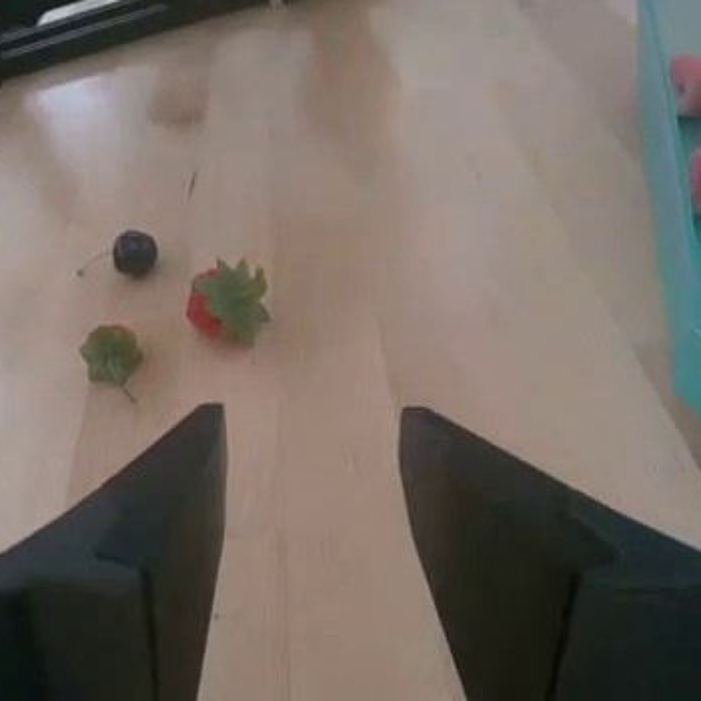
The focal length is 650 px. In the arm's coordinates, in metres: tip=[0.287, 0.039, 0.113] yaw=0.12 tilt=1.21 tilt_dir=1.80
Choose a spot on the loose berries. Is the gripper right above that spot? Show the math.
Loose berries: at (223, 305)
Spot straight below the gripper: (409, 698)
Offset right in the picture ≈ -0.052 m
Offset up in the picture ≈ 0.158 m
Picture right, in the arm's axes = (cos(yaw), sin(yaw)) = (cos(0.12), sin(0.12)) = (0.993, 0.120)
Picture up, in the arm's axes = (-sin(yaw), cos(yaw)) = (-0.120, 0.993)
Move = offset right · picture right + offset up · picture up = -0.052 · (0.993, 0.120) + 0.158 · (-0.120, 0.993) = (-0.071, 0.151) m
New position = tip + move = (0.287, 0.039) + (-0.071, 0.151) = (0.216, 0.190) m
Distance to move = √((-0.071)² + 0.151²) = 0.167 m
Lined up (within 0.02 m)? 0.167 ≥ 0.02, so no
